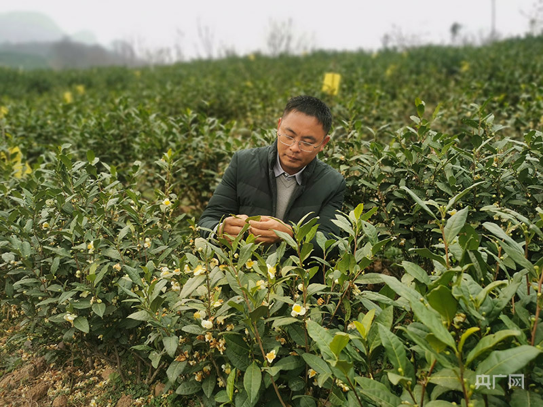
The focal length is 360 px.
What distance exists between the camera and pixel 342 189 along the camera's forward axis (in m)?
2.05

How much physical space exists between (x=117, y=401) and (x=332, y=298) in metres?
1.13

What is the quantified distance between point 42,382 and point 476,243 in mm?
2033

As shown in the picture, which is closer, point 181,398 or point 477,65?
point 181,398

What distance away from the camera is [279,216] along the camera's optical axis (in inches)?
84.9

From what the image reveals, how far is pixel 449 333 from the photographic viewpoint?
0.78 m

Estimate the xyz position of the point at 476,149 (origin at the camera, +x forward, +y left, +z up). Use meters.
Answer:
(1.80, -1.01, 0.27)

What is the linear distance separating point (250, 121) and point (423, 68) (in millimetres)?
8488

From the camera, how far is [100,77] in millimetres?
15133

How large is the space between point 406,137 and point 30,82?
17091 millimetres

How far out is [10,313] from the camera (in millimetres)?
2318

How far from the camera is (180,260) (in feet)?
4.70

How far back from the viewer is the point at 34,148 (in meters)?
4.03

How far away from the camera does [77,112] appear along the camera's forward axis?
200 inches

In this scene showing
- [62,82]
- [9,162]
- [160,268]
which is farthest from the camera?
[62,82]

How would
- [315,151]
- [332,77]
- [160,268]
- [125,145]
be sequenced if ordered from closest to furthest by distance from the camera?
[160,268]
[315,151]
[125,145]
[332,77]

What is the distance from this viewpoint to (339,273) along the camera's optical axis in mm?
1208

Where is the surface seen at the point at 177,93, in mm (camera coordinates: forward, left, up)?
(6859, 1770, 2064)

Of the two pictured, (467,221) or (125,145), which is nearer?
(467,221)

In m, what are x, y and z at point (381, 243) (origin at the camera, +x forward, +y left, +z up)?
(1.15, -0.35, -0.13)

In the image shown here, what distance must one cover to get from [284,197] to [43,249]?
126cm

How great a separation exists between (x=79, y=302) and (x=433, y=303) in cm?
136

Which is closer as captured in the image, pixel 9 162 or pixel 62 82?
pixel 9 162
